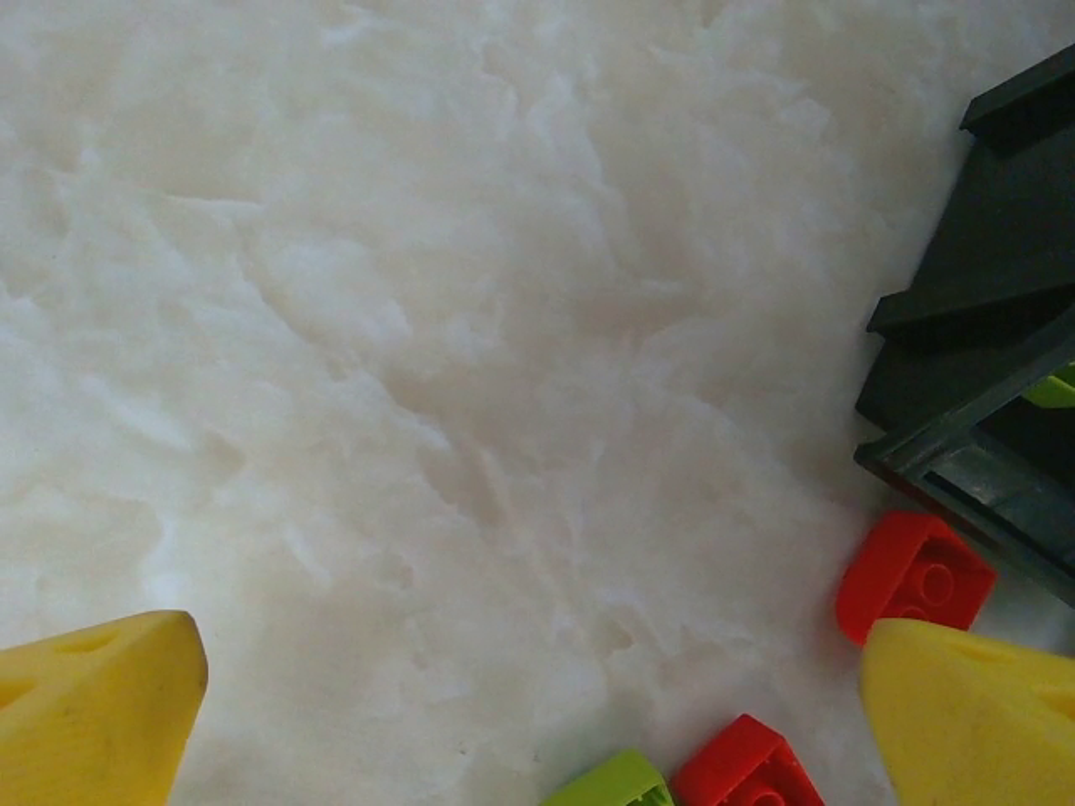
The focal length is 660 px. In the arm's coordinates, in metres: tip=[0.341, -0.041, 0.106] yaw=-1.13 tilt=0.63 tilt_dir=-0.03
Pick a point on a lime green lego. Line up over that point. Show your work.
Lime green lego: pixel (625, 781)
Going straight down, the gripper lands at: (423, 564)
Error right in the picture ≈ 0.053 m
Error up in the picture ≈ -0.057 m
Picture right, in the arm's axes = (cos(yaw), sin(yaw)) = (cos(-1.13), sin(-1.13)) = (0.427, -0.904)
Picture up, in the arm's axes = (-sin(yaw), cos(yaw)) = (0.904, 0.427)
Move = error right × picture right + error up × picture up = 0.053 × (0.427, -0.904) + (-0.057) × (0.904, 0.427) = (-0.029, -0.072) m
Goal = tip + move = (0.341, -0.041) + (-0.029, -0.072) = (0.312, -0.113) m
Distance to move = √((-0.029)² + (-0.072)²) = 0.078 m
Already lined up (within 0.02 m)? 0.078 ≥ 0.02, so no
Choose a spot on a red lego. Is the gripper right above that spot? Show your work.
Red lego: pixel (912, 570)
Going straight down, the gripper lands at: (423, 564)
Error right in the picture ≈ 0.149 m
Error up in the picture ≈ -0.004 m
Picture right, in the arm's axes = (cos(yaw), sin(yaw)) = (cos(-1.13), sin(-1.13)) = (0.427, -0.904)
Picture up, in the arm's axes = (-sin(yaw), cos(yaw)) = (0.904, 0.427)
Move = error right × picture right + error up × picture up = 0.149 × (0.427, -0.904) + (-0.004) × (0.904, 0.427) = (0.060, -0.136) m
Goal = tip + move = (0.341, -0.041) + (0.060, -0.136) = (0.401, -0.177) m
Distance to move = √(0.060² + (-0.136)²) = 0.149 m
Lined up (within 0.02 m)? 0.149 ≥ 0.02, so no
